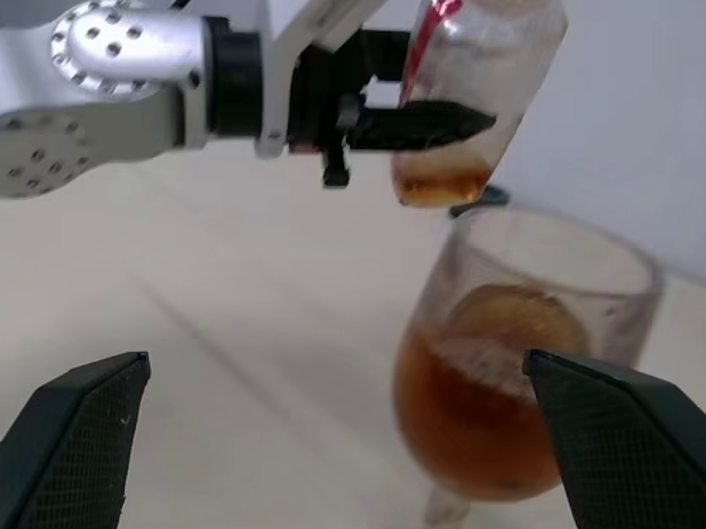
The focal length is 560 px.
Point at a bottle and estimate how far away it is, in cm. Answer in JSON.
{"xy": [489, 33], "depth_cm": 22.1}
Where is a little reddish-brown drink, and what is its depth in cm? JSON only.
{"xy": [474, 429], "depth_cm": 16.1}
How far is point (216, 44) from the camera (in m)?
0.240
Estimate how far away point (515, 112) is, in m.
0.252
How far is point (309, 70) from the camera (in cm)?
23.9
